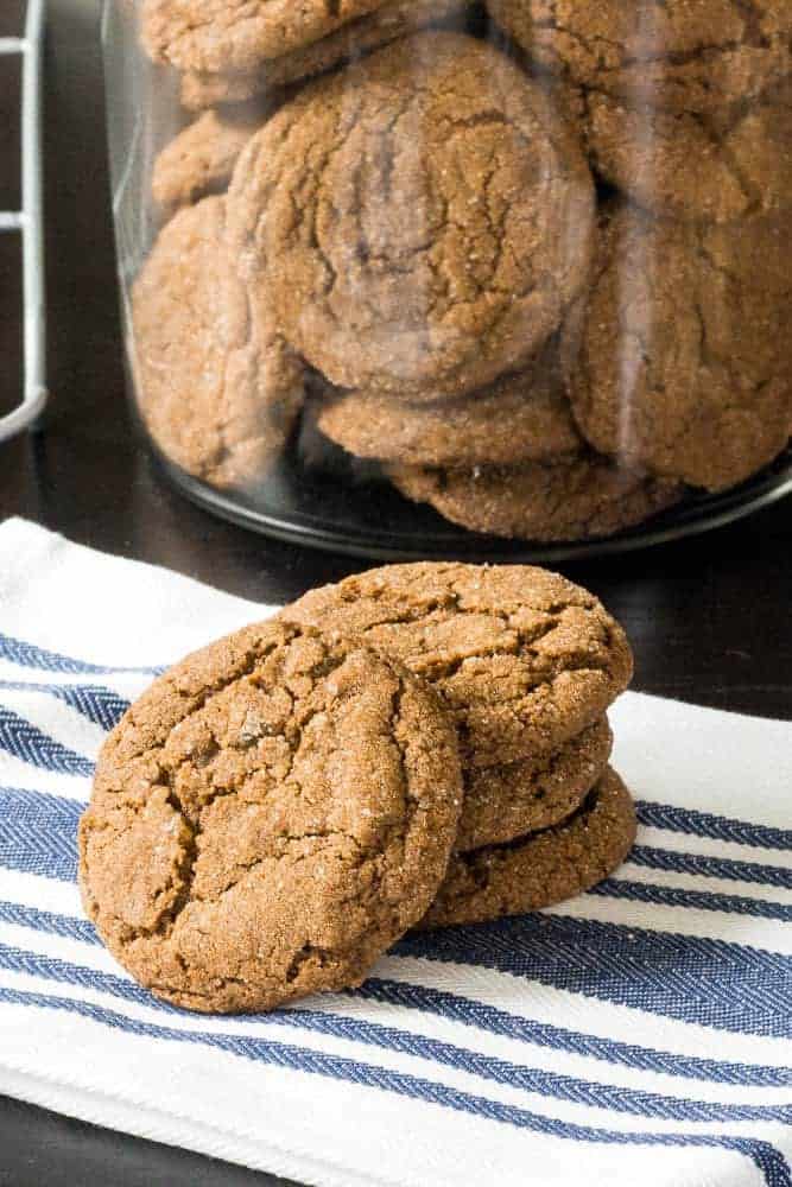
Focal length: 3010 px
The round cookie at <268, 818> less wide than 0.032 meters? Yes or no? No
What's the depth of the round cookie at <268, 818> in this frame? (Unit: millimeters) 533
